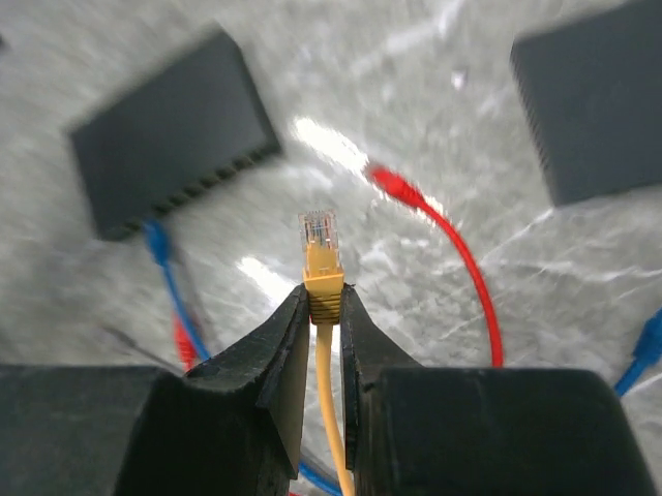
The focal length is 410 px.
How far off is the flat black box seen at (171,145) from the surface at (76,383)? 0.29 meters
How far off is the yellow plug seen at (319,246) from the surface at (34,73)? 0.41 meters
How far off is the surface at (377,182) from the surface at (625,453)? 0.25 meters
How far off is the surface at (372,78) from the surface at (68,98)? 0.28 meters
How far back from the lens is the surface at (34,73)? 0.38 meters
In this picture, how far from the camera is the yellow plug seen at (319,246)? 0.13 meters
0.2 meters: is the flat black box seen at (171,145) farther than that from the camera? Answer yes or no. yes
